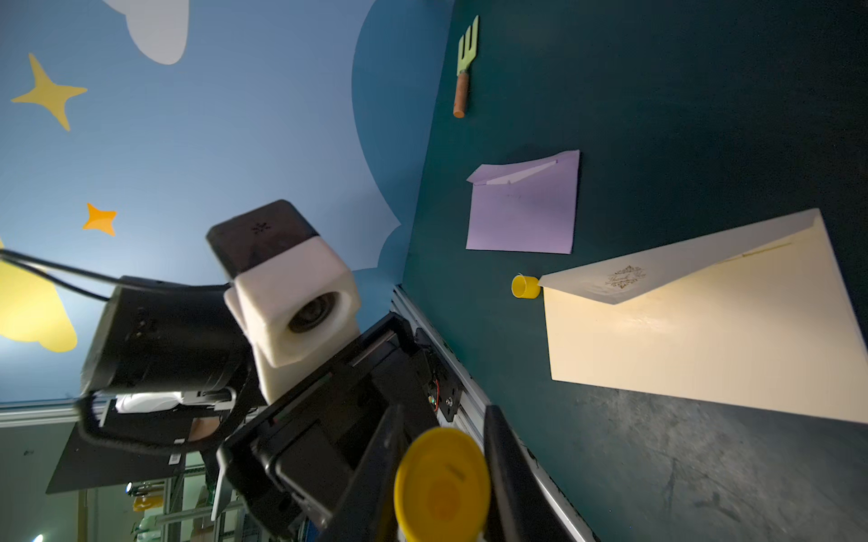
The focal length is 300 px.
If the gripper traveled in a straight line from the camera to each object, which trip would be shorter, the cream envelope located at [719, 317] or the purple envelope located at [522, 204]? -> The cream envelope
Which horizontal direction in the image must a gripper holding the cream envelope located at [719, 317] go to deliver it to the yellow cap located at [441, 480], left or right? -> Left
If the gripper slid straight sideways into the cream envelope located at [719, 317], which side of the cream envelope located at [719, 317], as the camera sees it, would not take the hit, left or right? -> Right
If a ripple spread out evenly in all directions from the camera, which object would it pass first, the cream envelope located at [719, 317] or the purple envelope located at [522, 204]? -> The cream envelope
